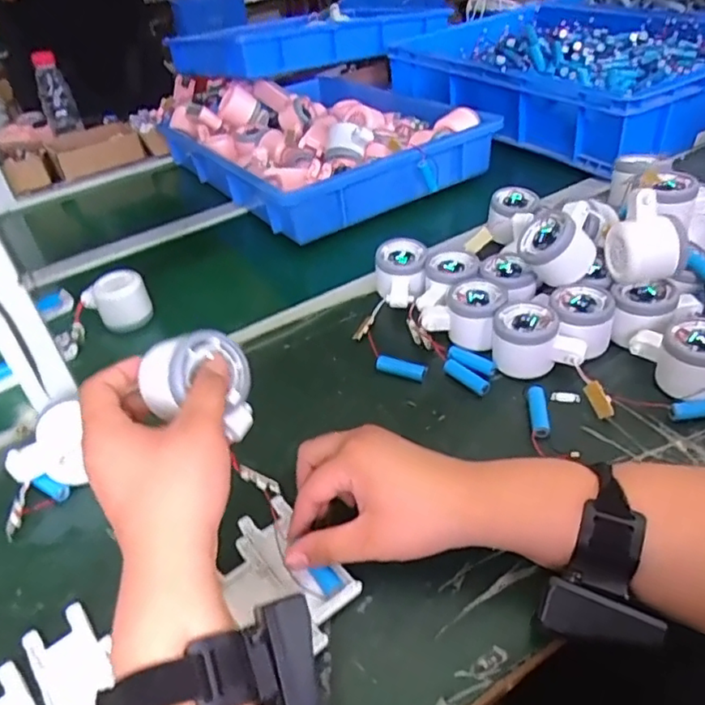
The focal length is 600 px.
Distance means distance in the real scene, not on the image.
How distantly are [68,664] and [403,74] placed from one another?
1.079 metres

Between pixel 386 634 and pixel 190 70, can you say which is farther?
pixel 190 70

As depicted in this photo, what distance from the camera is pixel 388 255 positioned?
0.667 m

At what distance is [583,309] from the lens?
55.9 cm

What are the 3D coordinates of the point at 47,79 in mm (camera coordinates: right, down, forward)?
(-580, -518, 1139)

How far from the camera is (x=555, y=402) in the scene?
53.2 cm

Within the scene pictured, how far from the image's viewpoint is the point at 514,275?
2.002 ft

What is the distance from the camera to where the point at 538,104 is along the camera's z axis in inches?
35.06

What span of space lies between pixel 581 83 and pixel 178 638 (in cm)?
85.2

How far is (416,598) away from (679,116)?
769 millimetres

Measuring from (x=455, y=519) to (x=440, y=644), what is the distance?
79mm

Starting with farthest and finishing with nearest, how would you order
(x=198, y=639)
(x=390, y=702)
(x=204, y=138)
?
(x=204, y=138) > (x=390, y=702) > (x=198, y=639)

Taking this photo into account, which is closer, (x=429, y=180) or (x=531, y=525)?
(x=531, y=525)

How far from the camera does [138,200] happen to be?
1190 mm

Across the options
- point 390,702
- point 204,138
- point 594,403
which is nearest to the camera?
point 390,702

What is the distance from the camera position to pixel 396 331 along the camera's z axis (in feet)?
2.081

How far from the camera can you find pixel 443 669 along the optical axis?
1.204 feet

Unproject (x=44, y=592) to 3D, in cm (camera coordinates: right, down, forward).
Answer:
(-22.6, 17.6, 44.0)

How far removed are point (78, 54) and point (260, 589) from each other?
139.7 cm

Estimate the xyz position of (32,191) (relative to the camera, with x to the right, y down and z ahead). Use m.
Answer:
(-0.577, -0.290, 1.080)

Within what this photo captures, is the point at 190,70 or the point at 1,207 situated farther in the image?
the point at 190,70

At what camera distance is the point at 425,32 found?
1180 millimetres

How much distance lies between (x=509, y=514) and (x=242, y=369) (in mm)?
201
